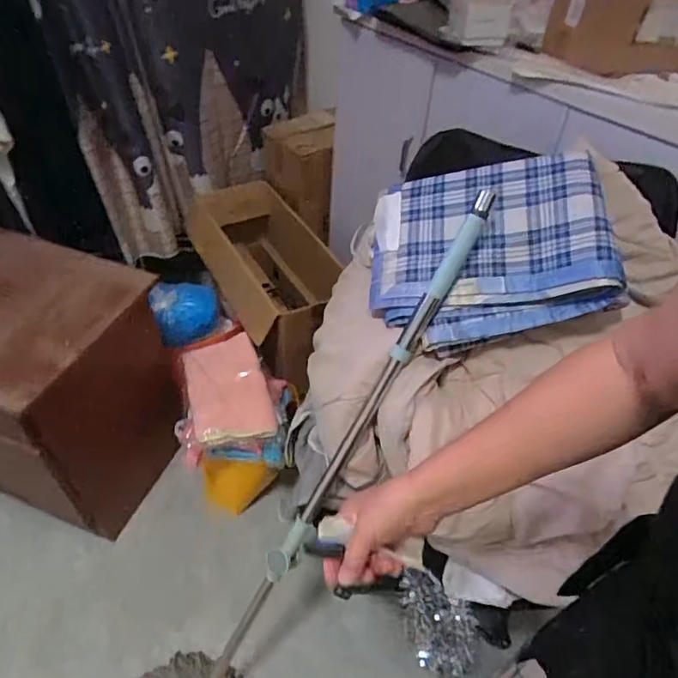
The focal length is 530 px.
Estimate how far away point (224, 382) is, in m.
1.27
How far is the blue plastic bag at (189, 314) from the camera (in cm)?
145.1
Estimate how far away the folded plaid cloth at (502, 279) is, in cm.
88.1
